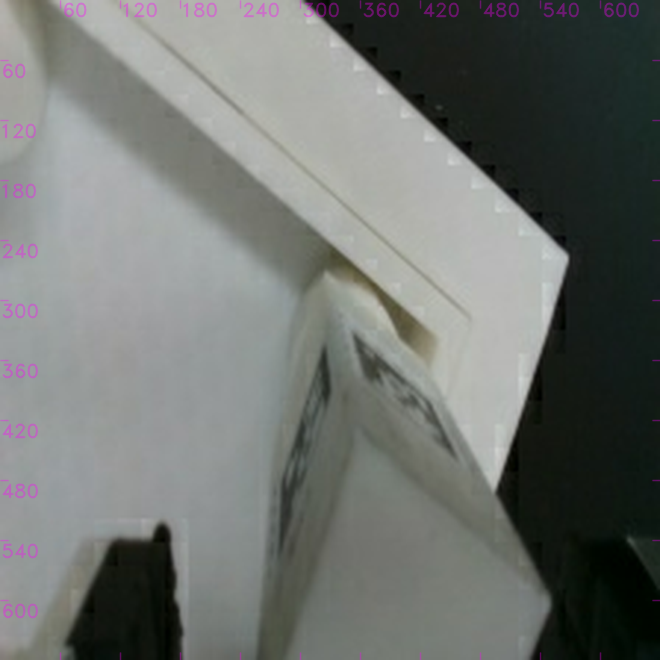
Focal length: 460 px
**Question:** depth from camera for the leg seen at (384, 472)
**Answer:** The camera sees the leg seen at (384, 472) at a depth of 6.3 cm.

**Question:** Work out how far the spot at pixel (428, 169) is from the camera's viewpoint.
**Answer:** The spot at pixel (428, 169) sits 12.3 cm from the camera.

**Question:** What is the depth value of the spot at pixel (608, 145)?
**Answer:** Relative to the camera, the spot at pixel (608, 145) sits at a depth of 15.3 cm.

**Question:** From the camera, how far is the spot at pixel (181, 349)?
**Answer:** The distance from the camera to the spot at pixel (181, 349) is 15.2 cm.

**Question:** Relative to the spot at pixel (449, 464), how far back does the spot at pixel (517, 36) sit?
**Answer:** Behind the spot at pixel (449, 464), at a greater camera distance, sits the spot at pixel (517, 36), by 6.7 cm.

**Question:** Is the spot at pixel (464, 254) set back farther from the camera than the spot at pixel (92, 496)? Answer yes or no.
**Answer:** no

